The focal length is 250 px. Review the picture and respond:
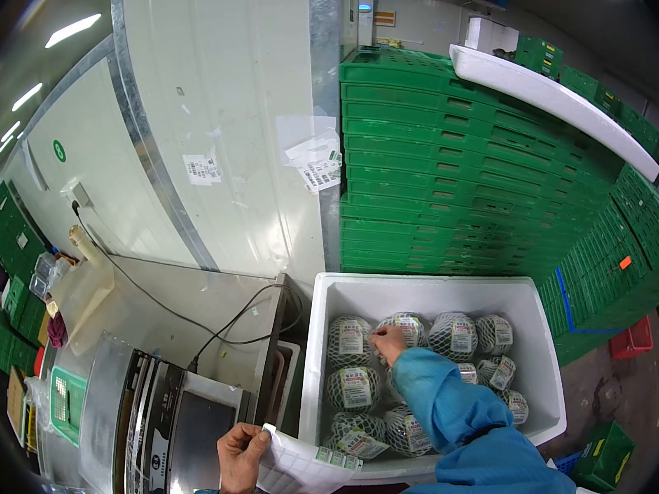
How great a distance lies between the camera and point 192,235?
646 mm

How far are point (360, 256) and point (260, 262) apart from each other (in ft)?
1.037

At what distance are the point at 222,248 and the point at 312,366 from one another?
0.434 m

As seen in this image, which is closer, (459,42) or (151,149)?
(151,149)

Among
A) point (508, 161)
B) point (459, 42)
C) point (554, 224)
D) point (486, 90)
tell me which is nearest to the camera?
point (486, 90)

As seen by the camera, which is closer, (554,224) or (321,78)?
(321,78)

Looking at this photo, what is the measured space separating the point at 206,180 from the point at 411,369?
0.549 m

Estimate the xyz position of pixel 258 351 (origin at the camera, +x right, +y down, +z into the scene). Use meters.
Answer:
(-0.178, 0.258, 0.571)

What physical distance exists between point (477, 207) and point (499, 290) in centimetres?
26.0

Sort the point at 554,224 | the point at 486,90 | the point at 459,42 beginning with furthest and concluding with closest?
the point at 459,42, the point at 554,224, the point at 486,90

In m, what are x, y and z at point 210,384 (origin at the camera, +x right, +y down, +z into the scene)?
(-0.270, 0.305, 0.456)

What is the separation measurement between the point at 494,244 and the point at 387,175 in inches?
11.53

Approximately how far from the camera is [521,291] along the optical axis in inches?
19.40

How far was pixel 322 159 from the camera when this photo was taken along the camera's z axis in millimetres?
416

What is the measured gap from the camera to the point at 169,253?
75.4 cm

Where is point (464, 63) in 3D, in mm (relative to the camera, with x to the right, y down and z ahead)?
(162, -226, 214)

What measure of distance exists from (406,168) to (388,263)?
0.236 m

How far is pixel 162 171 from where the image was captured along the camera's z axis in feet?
1.554

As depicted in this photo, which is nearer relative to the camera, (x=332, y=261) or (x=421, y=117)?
(x=421, y=117)

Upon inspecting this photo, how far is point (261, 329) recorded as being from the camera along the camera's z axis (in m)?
0.618

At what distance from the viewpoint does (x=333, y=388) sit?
45.3 cm

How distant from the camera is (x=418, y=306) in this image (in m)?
0.578

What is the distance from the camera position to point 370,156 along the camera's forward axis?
377mm
